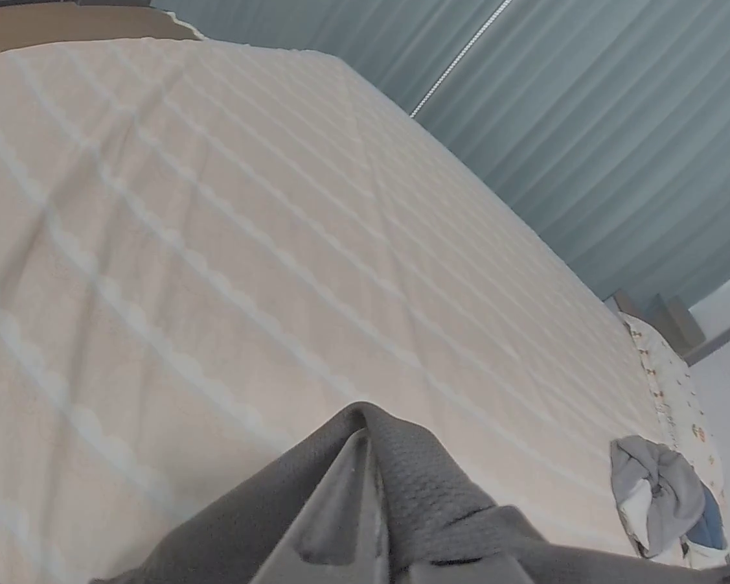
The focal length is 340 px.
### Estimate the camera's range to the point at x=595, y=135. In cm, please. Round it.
About 108 centimetres.

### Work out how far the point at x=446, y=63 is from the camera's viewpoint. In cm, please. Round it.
I'd estimate 112 centimetres.

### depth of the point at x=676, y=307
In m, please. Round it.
Maybe 1.31 metres.

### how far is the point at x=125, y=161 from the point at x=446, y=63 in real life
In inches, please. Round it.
It's about 50 inches.

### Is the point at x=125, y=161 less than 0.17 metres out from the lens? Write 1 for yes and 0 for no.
0

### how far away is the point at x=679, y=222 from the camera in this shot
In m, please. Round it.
Depth: 1.12 metres.

